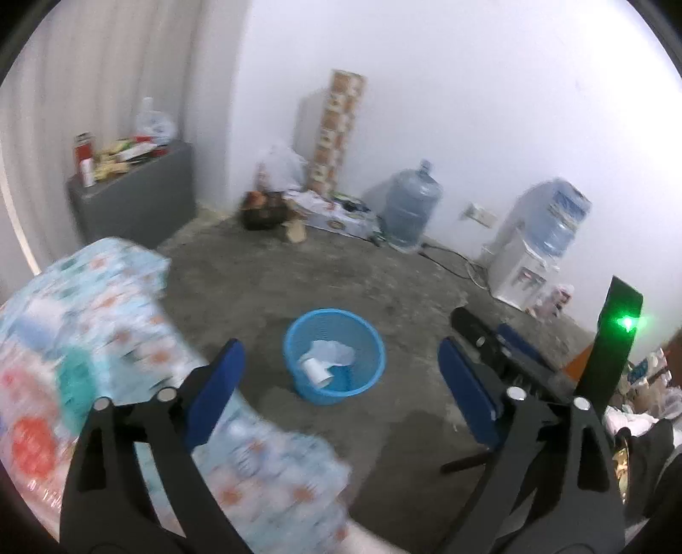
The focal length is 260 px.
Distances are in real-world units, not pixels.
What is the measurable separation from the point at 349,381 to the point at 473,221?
114.7 centimetres

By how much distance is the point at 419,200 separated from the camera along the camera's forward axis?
123.8 cm

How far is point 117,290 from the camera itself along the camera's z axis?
0.976 ft

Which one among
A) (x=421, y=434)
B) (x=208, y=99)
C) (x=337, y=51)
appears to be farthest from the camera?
(x=337, y=51)

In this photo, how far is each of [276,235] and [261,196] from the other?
21.9cm

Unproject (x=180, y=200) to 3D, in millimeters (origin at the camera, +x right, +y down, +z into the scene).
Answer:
(-762, -333, 1033)

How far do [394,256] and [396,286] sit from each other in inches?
8.32

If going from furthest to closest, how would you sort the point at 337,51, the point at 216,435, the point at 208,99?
the point at 337,51 > the point at 208,99 > the point at 216,435

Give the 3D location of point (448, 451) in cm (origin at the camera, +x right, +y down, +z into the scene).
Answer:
(35.3, 60.3, 67.8)

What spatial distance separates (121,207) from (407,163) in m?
1.395

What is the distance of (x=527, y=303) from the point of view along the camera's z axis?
1251mm

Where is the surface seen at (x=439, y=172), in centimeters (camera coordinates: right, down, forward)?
(52.9, -54.4, 129.9)

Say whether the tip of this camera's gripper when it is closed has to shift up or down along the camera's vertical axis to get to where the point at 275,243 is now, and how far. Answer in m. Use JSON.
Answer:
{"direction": "up", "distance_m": 0.171}

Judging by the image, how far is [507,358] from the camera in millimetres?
141

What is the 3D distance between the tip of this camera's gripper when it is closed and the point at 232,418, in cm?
20.8

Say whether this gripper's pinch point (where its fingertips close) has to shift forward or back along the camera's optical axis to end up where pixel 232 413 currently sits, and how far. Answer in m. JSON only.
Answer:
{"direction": "forward", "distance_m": 0.116}

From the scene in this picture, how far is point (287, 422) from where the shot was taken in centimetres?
67.1

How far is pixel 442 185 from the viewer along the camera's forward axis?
1.334 metres

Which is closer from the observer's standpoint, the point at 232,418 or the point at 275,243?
the point at 232,418

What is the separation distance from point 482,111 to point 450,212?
2.020 feet

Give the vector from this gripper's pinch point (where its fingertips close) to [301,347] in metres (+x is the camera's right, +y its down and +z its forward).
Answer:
(-0.121, 0.190, 0.625)

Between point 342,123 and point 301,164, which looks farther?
point 301,164

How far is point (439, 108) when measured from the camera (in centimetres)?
109.8

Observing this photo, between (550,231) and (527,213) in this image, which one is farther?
(527,213)

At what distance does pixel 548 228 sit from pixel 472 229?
0.478 meters

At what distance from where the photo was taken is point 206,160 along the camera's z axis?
3.672 feet

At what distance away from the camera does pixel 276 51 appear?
0.901m
